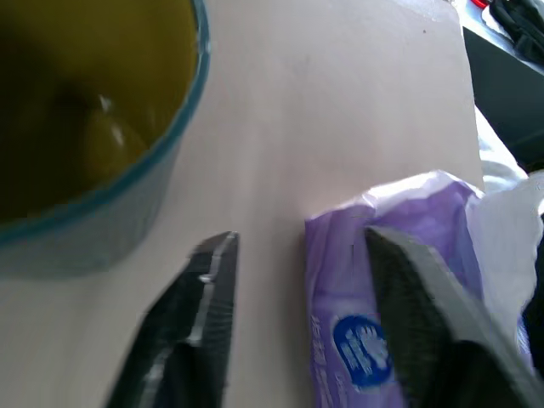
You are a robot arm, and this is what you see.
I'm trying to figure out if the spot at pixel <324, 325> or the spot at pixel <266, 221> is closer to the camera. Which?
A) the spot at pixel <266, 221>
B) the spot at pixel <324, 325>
B) the spot at pixel <324, 325>
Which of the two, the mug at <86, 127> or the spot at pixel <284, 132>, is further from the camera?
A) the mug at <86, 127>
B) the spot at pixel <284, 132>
B) the spot at pixel <284, 132>
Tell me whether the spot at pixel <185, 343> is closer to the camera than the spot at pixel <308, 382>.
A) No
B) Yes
B) Yes
